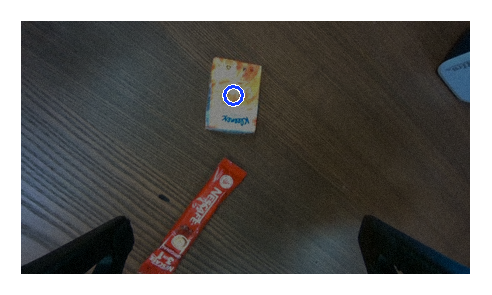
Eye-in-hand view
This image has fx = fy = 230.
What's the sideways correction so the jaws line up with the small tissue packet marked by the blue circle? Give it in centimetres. Left 1.2 centimetres.
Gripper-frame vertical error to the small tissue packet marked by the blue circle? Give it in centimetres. Up 1.6 centimetres.
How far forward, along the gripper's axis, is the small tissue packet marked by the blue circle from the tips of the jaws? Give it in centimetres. 16.8 centimetres.
